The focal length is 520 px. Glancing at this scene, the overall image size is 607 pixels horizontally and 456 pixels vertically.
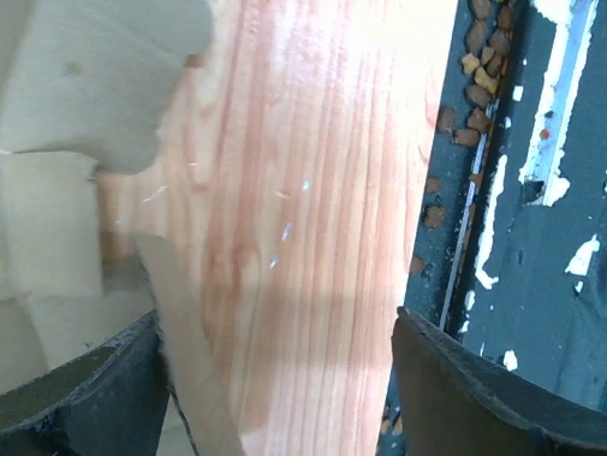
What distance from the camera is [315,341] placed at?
0.181 meters

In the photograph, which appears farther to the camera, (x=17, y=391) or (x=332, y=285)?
(x=332, y=285)

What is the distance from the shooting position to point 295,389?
0.602ft

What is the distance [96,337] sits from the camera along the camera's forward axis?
17.2 cm

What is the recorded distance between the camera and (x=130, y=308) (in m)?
0.174

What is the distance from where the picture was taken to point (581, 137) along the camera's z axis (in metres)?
0.176

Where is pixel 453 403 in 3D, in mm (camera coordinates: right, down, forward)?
(28, 32, 95)

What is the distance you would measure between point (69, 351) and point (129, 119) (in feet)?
0.262

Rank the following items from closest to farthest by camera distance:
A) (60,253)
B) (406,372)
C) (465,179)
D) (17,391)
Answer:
(17,391)
(406,372)
(60,253)
(465,179)

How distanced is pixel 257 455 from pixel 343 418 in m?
0.035

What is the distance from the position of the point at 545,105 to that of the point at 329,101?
0.233 feet

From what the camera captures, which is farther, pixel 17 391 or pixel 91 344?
pixel 91 344

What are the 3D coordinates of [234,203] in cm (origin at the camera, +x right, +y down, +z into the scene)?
(-2.3, -0.8, 17.3)

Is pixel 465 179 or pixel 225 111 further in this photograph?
pixel 465 179

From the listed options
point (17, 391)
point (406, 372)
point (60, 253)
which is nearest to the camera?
point (17, 391)

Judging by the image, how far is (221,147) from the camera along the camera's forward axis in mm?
170

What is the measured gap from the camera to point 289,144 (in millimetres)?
171

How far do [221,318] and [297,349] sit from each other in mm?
29

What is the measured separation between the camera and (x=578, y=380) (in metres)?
0.189

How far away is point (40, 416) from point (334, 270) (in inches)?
4.68

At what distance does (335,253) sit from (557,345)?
8.8 cm

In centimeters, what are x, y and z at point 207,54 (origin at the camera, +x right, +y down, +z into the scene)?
(-3.0, -5.4, 16.5)

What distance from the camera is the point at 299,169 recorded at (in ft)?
0.565
